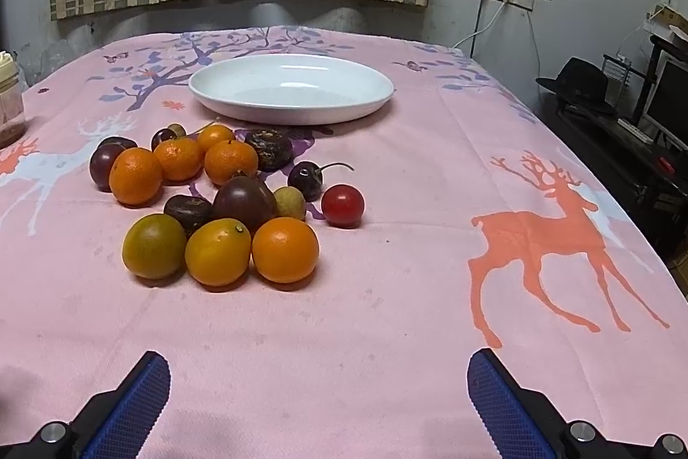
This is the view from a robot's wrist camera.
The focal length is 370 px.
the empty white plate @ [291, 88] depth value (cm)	48.1
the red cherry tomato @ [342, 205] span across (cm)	3.0
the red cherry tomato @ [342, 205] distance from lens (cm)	24.8
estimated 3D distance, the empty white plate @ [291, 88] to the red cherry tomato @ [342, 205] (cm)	30.8
